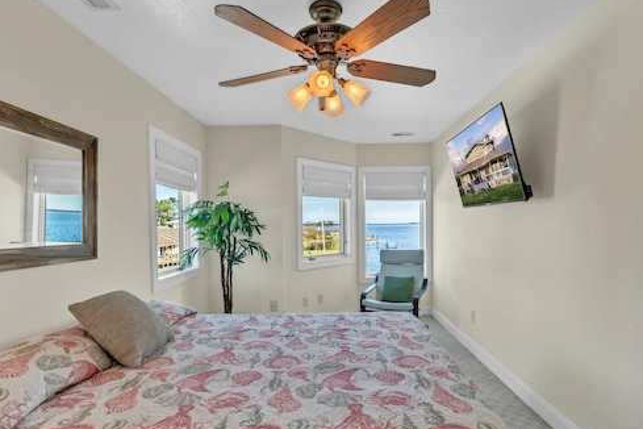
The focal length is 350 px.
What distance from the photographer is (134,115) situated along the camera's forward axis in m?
2.79

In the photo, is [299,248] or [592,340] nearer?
[592,340]

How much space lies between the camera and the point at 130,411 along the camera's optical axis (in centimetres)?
129

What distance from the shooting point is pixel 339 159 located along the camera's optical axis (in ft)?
15.9

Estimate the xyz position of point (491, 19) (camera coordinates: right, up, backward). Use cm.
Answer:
(98, 112, -202)

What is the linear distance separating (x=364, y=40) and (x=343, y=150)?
320cm

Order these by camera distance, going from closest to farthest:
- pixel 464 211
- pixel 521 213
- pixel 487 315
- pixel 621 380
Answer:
pixel 621 380, pixel 521 213, pixel 487 315, pixel 464 211

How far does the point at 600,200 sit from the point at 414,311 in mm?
2216

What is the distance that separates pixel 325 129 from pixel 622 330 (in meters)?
3.45

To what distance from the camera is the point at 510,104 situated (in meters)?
2.83

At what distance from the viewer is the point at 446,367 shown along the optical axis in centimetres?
161

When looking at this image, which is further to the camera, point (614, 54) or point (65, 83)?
point (65, 83)

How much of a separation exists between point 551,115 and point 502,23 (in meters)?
0.71

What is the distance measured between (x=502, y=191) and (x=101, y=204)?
2.80 m

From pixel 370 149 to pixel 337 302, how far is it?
2.20 metres

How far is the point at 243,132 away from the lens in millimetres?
4243

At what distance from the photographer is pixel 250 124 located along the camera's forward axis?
4.20m

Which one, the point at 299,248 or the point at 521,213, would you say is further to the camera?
the point at 299,248

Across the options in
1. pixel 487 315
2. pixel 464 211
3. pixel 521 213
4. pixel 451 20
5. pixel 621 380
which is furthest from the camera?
pixel 464 211

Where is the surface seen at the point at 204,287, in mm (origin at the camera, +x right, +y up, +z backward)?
(-1328, -840, -4048)

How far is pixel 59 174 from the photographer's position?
2.03 m

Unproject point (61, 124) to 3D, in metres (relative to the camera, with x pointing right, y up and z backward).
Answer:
(-1.44, 0.50, -2.02)

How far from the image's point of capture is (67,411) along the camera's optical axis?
1291mm
